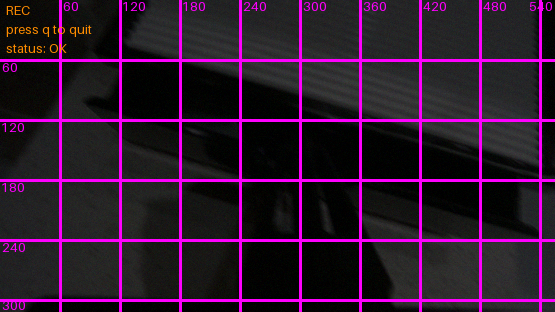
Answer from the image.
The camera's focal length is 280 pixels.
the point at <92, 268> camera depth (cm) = 15
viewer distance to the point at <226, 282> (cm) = 15
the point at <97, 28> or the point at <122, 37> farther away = point at <97, 28>
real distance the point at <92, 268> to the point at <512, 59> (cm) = 24
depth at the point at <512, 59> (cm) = 14
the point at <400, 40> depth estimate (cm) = 13
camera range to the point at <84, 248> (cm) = 15
